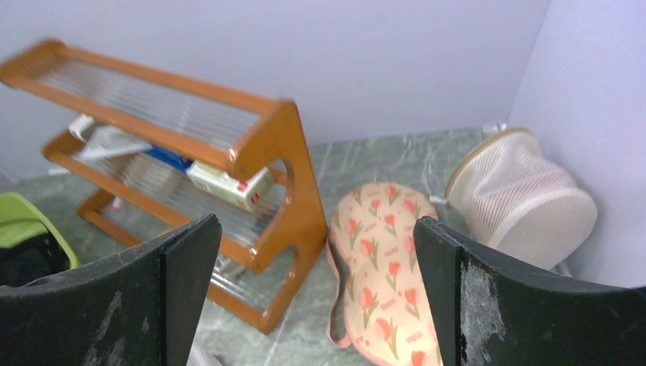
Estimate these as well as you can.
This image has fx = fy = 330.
<question>How far does the TCP still need to travel forward to reach the level of the laundry bag near x=528, y=211? Tell me briefly.</question>
<answer>Roughly 6.3 inches.</answer>
<question>Determine whether the laundry bag near x=528, y=211 is positioned to the right of the gripper in the frame. True or false?</question>
<answer>True.</answer>
